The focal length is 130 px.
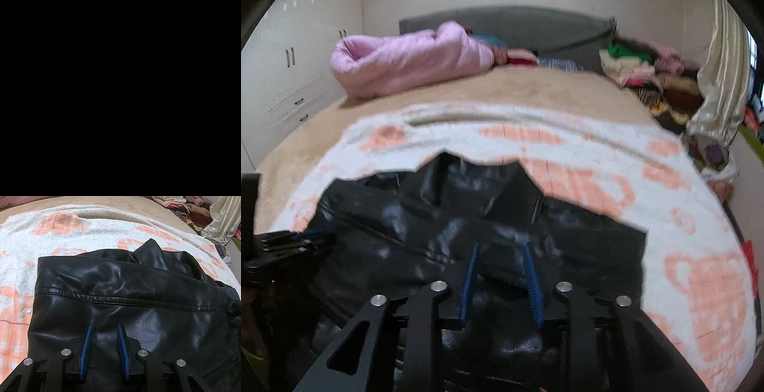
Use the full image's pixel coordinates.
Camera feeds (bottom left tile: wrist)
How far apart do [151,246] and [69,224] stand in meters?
0.200

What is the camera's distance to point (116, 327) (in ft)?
0.370

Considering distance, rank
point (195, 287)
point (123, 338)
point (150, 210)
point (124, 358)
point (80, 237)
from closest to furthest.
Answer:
point (124, 358)
point (123, 338)
point (195, 287)
point (80, 237)
point (150, 210)

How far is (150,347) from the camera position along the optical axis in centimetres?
11.0

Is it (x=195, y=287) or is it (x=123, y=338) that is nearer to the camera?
(x=123, y=338)

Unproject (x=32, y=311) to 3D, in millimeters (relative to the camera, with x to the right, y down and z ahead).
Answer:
(-103, 20, 121)

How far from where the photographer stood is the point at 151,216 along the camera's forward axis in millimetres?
600

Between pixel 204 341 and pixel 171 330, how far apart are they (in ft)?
0.204

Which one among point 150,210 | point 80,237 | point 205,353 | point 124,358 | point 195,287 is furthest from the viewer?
point 150,210

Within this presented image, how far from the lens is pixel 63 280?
12.0 centimetres

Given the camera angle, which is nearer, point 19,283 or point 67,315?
point 67,315

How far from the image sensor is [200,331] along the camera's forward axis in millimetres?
139

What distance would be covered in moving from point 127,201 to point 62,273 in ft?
3.028

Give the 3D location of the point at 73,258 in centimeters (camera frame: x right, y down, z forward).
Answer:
(-5.8, -4.4, 14.4)

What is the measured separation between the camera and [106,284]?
12.9 centimetres

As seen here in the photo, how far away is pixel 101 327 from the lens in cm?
11.0

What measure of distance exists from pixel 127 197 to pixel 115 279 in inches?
45.53

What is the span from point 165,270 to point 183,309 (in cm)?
5.7

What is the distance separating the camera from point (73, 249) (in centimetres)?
21.2

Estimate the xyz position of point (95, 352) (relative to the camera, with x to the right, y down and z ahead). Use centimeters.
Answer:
(-1.9, 4.7, 9.2)

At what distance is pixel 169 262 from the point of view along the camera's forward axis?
0.263 metres

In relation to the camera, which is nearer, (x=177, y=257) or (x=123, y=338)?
(x=123, y=338)

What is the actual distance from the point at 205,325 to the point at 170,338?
0.073 meters
